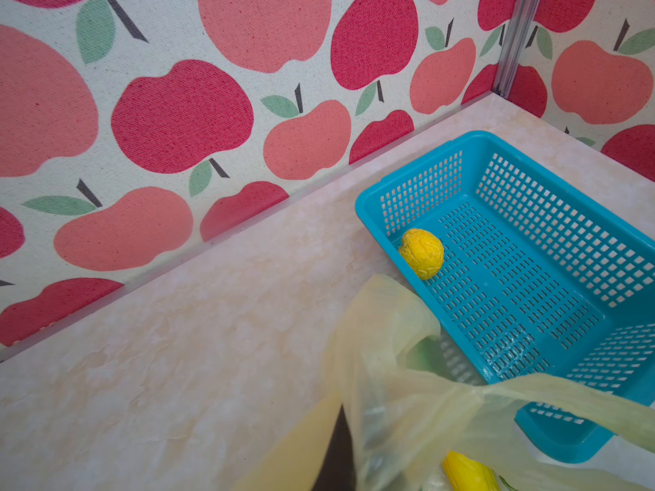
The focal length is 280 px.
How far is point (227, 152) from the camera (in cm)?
46.6
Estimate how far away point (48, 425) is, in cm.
37.4
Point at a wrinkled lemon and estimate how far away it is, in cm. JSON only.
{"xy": [422, 246], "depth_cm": 38.9}
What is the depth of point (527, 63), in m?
0.659
